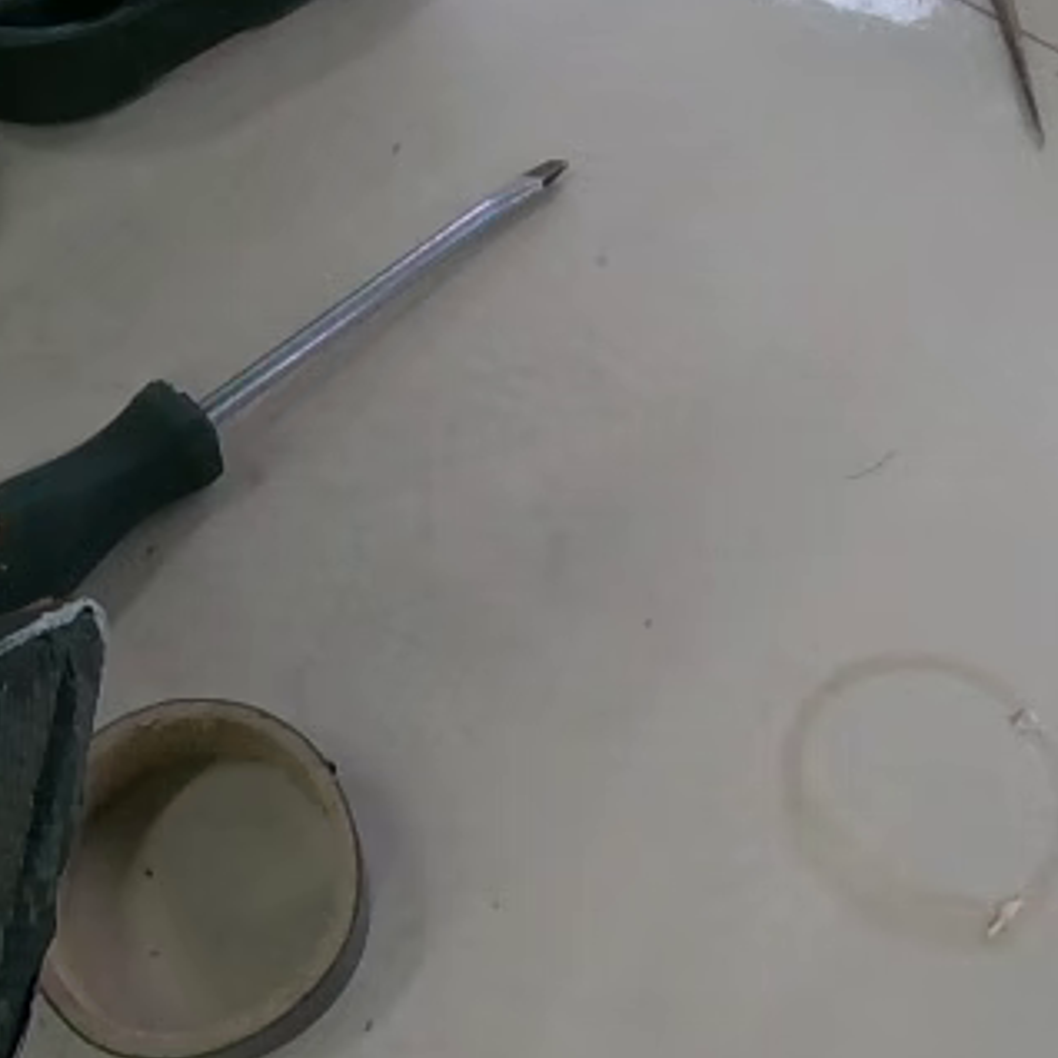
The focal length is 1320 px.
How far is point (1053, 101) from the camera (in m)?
0.274
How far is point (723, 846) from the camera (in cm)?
19.7
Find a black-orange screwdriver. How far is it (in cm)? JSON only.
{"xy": [21, 543], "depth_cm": 21.0}
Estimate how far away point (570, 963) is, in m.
0.189
